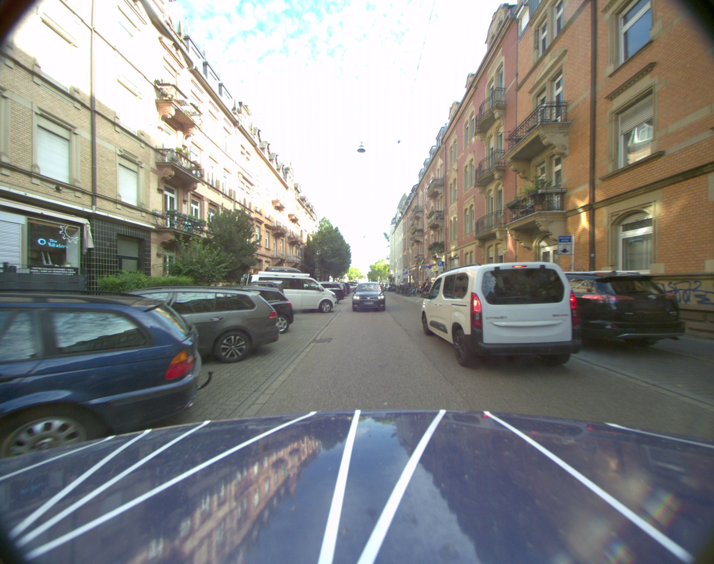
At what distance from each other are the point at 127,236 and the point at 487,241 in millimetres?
20305

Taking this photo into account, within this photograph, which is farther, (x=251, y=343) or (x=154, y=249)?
(x=154, y=249)

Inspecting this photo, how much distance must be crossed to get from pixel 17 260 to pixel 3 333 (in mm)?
11122

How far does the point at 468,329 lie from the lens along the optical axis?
4064 millimetres

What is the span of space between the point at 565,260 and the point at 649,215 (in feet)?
9.59

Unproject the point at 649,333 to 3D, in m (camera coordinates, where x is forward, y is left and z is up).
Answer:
(4.63, -5.38, -0.90)

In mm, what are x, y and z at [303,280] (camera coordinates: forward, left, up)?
(12882, 2844, 240)

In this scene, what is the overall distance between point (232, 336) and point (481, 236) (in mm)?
15444

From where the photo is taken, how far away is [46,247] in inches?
452

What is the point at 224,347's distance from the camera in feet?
15.5

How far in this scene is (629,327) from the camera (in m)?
4.79

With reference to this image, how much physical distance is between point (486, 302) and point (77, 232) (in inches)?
597

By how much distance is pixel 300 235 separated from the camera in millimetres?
45279

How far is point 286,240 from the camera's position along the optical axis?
1461 inches

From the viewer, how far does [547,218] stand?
9981 mm

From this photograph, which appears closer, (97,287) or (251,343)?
(251,343)

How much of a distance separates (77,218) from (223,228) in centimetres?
587

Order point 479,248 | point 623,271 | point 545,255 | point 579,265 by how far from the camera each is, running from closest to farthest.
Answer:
point 623,271
point 579,265
point 545,255
point 479,248

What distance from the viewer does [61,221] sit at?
9.65 metres

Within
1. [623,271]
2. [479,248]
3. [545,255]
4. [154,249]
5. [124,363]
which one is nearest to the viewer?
[124,363]

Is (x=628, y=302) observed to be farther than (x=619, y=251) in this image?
No

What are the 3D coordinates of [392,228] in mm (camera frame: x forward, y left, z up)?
(73518, -10055, 16325)

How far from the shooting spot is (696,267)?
6181 mm
